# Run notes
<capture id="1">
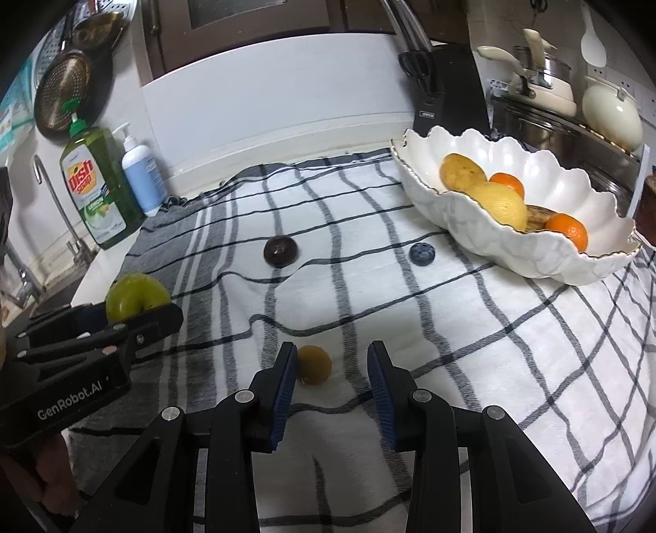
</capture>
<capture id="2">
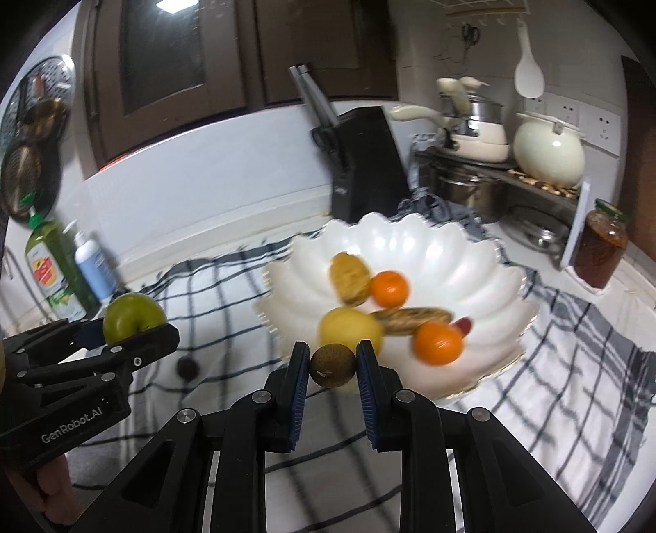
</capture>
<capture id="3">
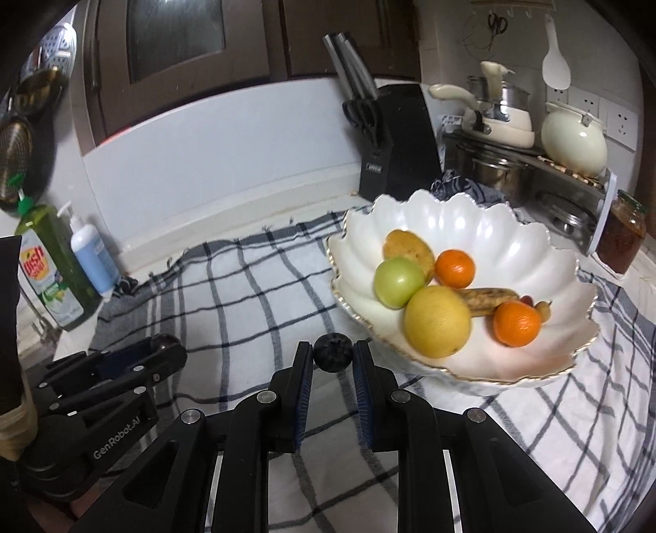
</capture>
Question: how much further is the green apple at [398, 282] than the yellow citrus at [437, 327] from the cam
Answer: 4.9cm

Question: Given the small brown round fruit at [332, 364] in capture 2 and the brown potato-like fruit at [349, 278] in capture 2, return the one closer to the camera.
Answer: the small brown round fruit

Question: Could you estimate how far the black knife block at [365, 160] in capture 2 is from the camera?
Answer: 41.4cm

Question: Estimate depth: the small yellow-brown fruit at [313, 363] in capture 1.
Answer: 13.2cm

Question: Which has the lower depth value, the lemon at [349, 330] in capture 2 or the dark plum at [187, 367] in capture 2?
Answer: the lemon

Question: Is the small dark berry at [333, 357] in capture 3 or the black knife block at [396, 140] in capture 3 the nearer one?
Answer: the small dark berry

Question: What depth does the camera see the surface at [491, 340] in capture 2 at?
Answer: 21.4cm

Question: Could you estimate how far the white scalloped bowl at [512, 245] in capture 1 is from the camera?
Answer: 12.8cm

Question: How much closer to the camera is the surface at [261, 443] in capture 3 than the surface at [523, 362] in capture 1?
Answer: 6.6cm

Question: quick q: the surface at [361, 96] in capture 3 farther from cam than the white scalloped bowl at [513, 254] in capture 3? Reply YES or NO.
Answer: YES

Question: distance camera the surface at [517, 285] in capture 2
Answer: 22.2cm

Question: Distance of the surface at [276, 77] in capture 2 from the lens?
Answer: 40.8cm

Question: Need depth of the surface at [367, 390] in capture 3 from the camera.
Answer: 8.1cm

